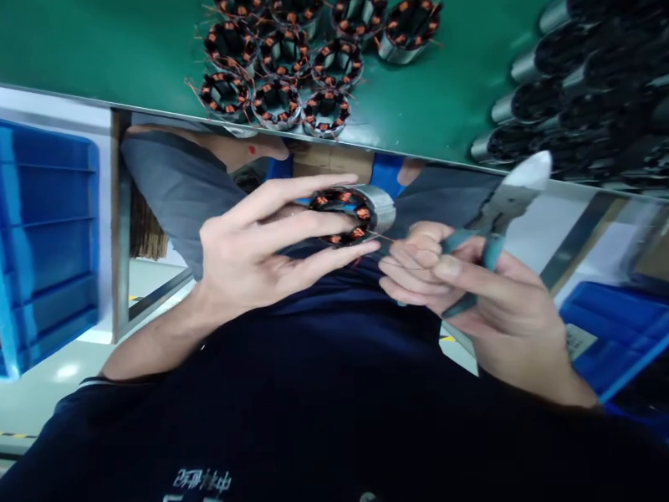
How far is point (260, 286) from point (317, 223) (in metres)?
0.071

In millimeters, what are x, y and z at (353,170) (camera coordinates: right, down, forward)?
(63, -409, 1020)

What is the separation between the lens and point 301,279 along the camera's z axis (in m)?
0.182

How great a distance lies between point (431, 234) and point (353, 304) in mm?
204

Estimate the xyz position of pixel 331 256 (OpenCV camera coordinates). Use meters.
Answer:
(-0.003, 0.005, 0.180)

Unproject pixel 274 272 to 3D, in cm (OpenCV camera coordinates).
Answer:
(-4.3, 1.9, 17.7)

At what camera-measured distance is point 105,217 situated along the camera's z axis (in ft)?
1.313

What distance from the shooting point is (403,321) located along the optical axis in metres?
0.337

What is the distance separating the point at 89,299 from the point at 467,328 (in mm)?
628

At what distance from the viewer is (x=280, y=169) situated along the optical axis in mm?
952

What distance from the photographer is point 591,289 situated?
1.790ft

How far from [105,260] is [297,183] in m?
0.496

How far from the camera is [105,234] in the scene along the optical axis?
41.2 centimetres

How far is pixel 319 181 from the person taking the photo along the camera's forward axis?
162mm

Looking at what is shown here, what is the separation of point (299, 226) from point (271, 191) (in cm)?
3.5

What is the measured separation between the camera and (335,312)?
33.9 centimetres

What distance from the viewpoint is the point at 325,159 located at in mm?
1008
